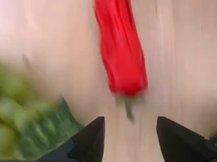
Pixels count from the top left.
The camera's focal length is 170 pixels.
Prompt: For a straight-on approach to the chili at (120,47), what lateral and vertical repositioning does the gripper need first?
A. 0.007 m left; 0.043 m up
B. 0.007 m left; 0.043 m down
Response: A

Prompt: What distance along the pointing axis separates the jaws from the chili at (120,47)?
A. 0.019 m
B. 0.079 m
C. 0.039 m
Response: C

